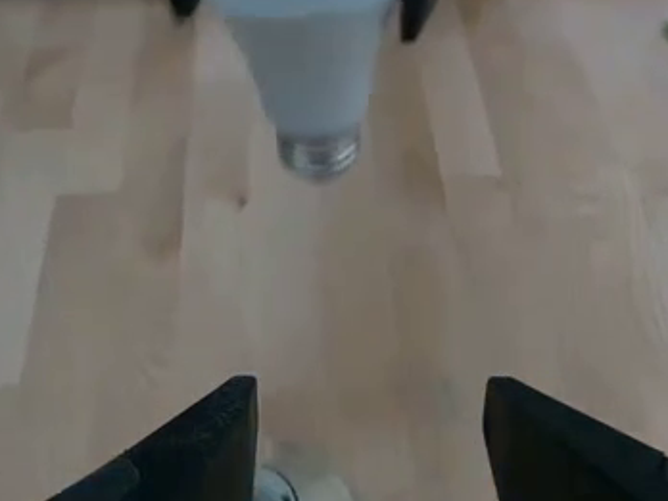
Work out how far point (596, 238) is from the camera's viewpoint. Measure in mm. 408
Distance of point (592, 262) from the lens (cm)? 40
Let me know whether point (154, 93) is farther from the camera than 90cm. No.
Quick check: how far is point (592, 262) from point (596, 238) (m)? 0.02
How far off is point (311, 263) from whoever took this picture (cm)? 39
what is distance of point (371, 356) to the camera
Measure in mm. 356
